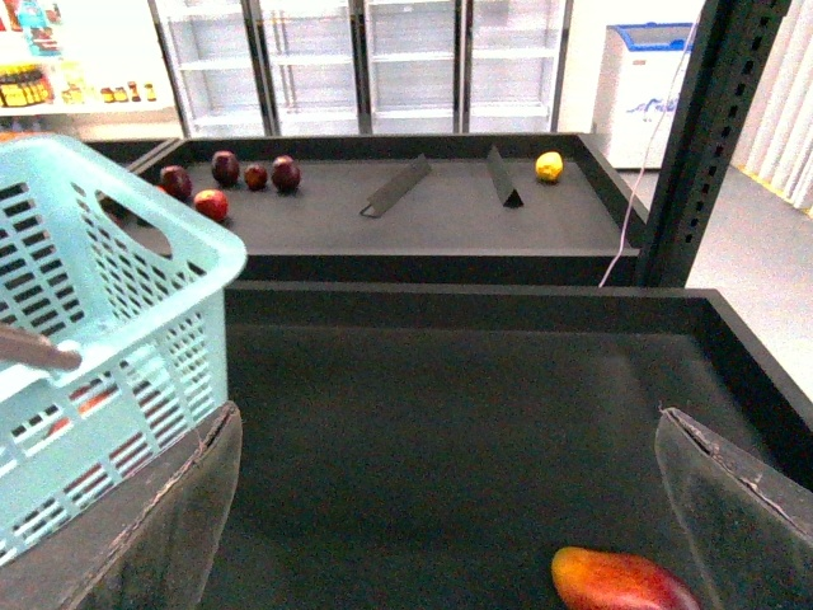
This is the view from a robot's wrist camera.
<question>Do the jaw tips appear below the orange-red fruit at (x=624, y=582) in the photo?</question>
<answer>no</answer>
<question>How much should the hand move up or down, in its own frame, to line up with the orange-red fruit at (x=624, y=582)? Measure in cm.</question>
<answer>34.4 down</answer>
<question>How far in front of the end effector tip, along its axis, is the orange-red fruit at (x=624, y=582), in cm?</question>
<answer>17.8</answer>
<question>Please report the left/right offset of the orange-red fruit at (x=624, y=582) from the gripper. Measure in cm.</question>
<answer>17.7 right</answer>
